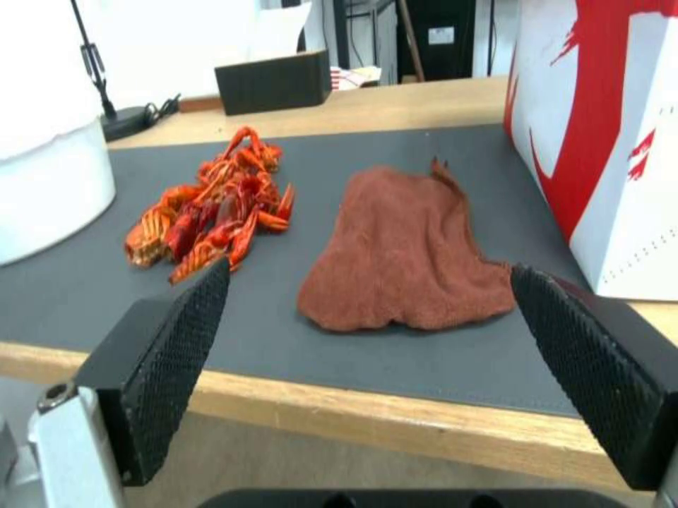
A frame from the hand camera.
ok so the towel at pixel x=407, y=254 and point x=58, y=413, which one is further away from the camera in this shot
The towel at pixel x=407, y=254
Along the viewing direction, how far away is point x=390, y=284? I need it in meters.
Approx. 0.247 m
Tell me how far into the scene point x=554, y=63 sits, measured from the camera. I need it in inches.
Approx. 11.2 in
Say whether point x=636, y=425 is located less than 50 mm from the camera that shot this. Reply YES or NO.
NO
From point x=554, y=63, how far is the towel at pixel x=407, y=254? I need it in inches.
Approx. 6.9 in
